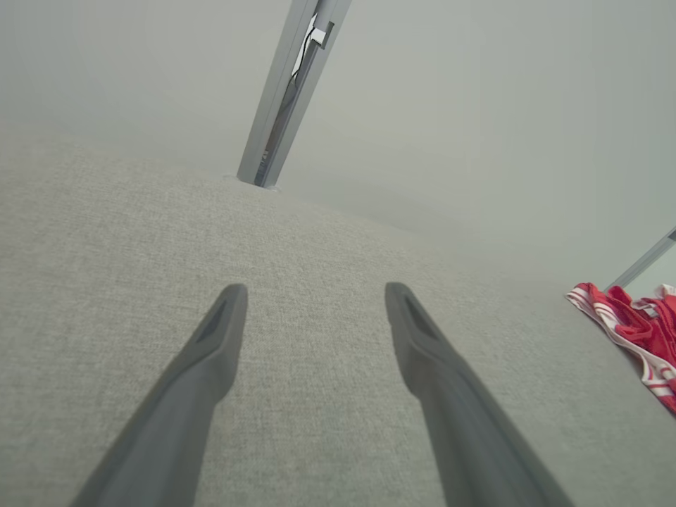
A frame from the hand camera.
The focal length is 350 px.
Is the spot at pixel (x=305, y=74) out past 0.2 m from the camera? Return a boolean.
True
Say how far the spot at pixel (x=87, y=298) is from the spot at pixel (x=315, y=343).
Around 9.5 cm, point to point.
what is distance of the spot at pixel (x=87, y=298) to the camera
The spot at pixel (x=87, y=298) sits about 12.7 cm away.
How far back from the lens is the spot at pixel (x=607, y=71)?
The depth is 56.0 cm.
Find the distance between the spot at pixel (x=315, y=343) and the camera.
Its depth is about 16.0 cm.
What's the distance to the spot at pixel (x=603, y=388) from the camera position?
It's about 26.0 cm away.
